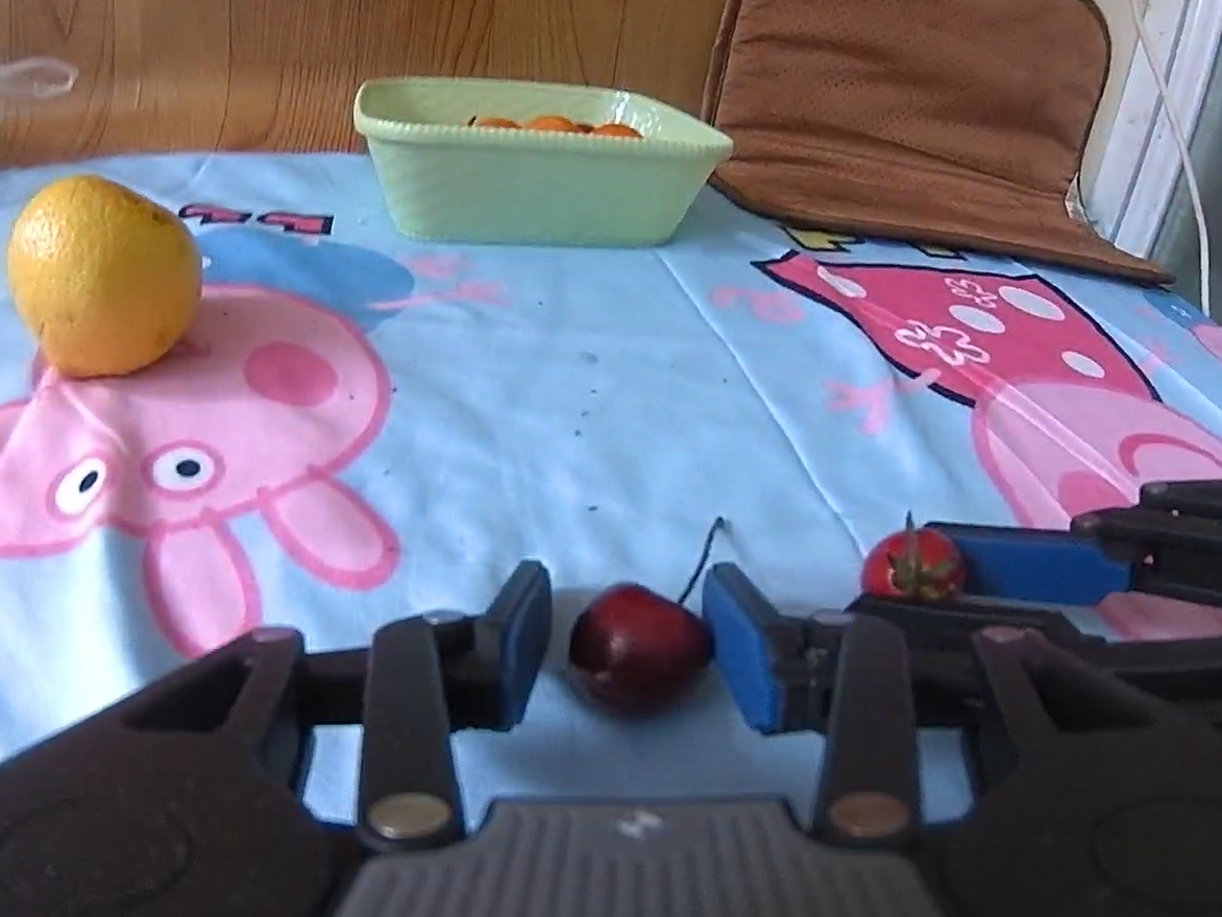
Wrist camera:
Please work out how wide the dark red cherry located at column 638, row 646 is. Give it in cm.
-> 2.6 cm
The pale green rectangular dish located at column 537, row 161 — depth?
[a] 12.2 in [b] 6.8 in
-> a
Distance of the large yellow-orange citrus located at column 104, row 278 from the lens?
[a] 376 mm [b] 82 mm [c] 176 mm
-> c
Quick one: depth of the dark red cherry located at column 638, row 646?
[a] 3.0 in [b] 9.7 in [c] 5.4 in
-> c
